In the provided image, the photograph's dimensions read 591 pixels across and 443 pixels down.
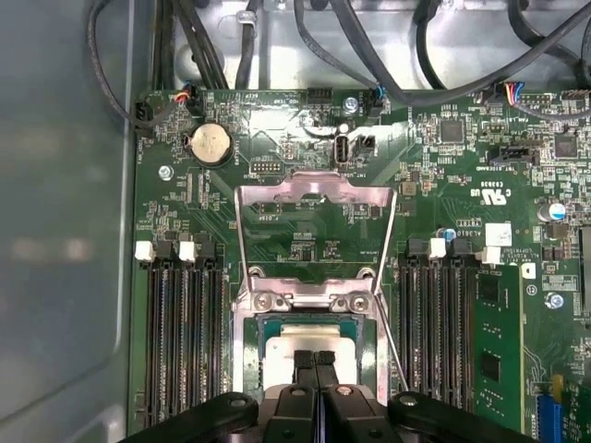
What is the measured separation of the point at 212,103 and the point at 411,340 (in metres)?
0.155

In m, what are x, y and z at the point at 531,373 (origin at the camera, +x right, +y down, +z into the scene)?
(0.117, 0.073, 0.178)

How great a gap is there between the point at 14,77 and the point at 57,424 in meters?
0.120

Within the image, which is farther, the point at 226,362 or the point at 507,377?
the point at 226,362

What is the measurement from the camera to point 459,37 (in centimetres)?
20.3

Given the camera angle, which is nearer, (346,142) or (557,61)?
(346,142)

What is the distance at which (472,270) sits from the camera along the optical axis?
173 mm

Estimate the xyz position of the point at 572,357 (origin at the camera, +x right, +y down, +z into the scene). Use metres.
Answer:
(0.137, 0.065, 0.177)

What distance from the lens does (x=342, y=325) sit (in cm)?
17.4

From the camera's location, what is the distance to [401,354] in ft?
0.583

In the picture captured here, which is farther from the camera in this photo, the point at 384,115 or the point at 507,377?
the point at 384,115

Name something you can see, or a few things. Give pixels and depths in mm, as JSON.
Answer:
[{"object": "cpu", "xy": [286, 345], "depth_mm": 169}]

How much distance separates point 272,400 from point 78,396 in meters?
0.088

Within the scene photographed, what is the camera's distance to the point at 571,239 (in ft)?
0.594

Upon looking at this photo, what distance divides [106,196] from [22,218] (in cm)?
5.3

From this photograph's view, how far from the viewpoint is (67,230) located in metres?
0.138

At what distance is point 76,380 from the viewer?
14.3 centimetres

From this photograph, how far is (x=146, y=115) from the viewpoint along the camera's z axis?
179 mm
